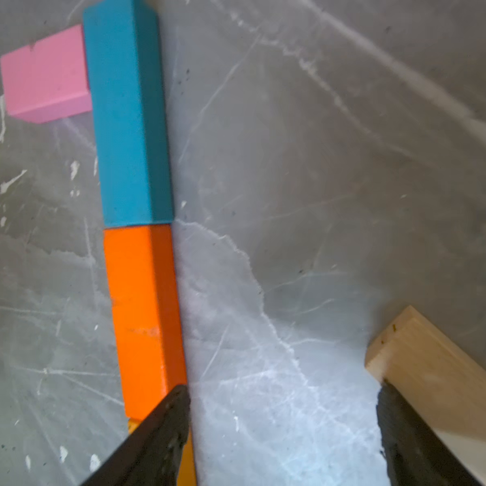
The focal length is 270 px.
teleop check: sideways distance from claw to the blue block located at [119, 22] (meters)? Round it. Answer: That's 0.07 meters to the left.
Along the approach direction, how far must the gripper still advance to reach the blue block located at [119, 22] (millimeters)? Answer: 80 millimeters from the fingertips.
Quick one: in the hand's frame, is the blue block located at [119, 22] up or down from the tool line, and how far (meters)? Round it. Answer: It's 0.11 meters up.
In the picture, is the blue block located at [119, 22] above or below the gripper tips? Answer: In the picture, the blue block located at [119, 22] is above the gripper tips.
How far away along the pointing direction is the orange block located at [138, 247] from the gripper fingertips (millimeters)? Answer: 49 millimeters in the pointing direction.
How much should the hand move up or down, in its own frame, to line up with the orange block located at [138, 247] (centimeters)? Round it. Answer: Move 3 centimeters up.
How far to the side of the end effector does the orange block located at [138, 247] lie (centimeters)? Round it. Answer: From here, 7 centimeters to the left.
